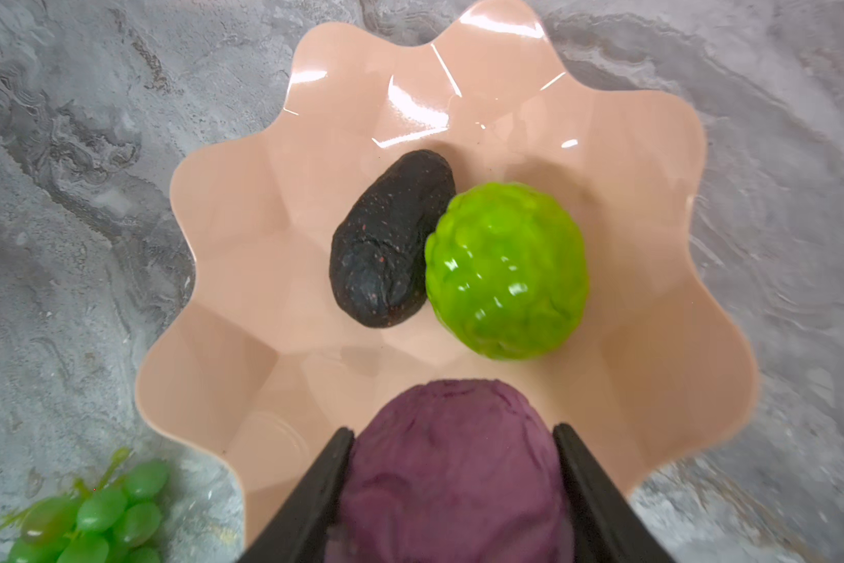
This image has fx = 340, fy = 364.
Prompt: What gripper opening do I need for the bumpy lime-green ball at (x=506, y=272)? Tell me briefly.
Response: About 6.7 cm across.

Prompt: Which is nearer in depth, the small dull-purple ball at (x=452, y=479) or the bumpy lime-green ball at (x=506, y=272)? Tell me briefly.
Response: the small dull-purple ball

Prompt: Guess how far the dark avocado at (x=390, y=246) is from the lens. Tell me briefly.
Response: I'd estimate 16.2 cm.

